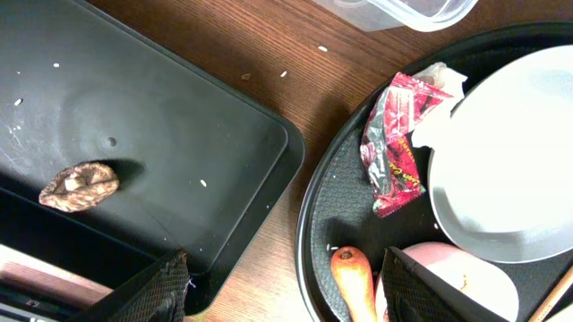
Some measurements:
**Horizontally speaking, is the carrot at (349, 262) right of the tool tip? (Y/N)**
Y.

**Can you tell how far the carrot at (349, 262) is from the camera? Report lengths in centimeters. Leave out the unit.**
24.4

